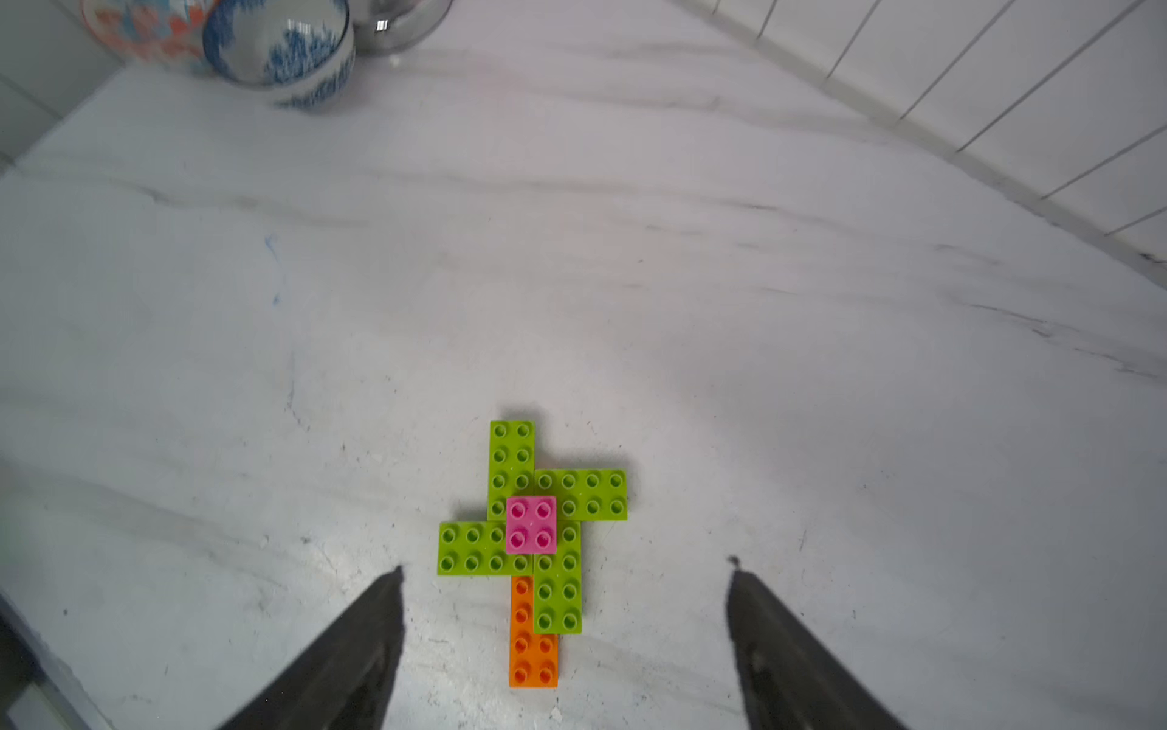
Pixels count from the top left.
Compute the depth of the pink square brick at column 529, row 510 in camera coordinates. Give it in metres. I'd estimate 0.261 m.
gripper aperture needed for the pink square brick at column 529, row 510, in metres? Roughly 0.032 m.
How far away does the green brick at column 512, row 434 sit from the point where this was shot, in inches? The camera is 11.4 in from the green brick at column 512, row 434.
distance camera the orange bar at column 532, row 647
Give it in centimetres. Its depth is about 26.9 cm.
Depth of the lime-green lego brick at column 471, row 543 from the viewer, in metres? The depth is 0.274 m.
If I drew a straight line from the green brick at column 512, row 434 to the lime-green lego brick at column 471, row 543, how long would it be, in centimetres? The distance is about 7.2 cm.
